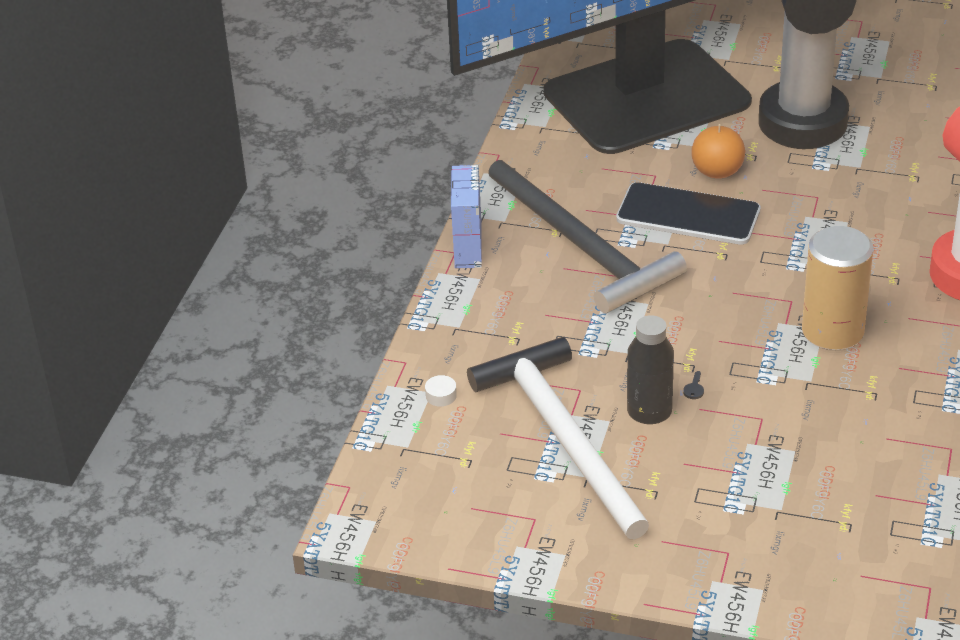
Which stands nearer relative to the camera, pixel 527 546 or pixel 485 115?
pixel 527 546

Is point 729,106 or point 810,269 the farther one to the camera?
point 729,106

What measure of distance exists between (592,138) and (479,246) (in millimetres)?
265

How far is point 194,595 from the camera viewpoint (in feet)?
10.444

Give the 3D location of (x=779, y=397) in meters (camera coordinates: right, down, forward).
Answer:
(0.310, 0.080, 2.147)

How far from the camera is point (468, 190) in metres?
2.289

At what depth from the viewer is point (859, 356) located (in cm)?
219.0

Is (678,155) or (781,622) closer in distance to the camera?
(781,622)

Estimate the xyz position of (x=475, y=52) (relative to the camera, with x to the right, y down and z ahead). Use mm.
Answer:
(-5, -308, 2393)

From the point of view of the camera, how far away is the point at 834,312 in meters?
2.160

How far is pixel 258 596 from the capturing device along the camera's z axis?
3177 millimetres

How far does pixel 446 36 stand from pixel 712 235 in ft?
6.841

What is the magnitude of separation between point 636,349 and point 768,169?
1.512 ft

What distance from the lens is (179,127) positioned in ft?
11.767

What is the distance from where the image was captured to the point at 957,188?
94.60 inches

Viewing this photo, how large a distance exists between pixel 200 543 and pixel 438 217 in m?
0.893

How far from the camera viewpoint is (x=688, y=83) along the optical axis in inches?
101.10
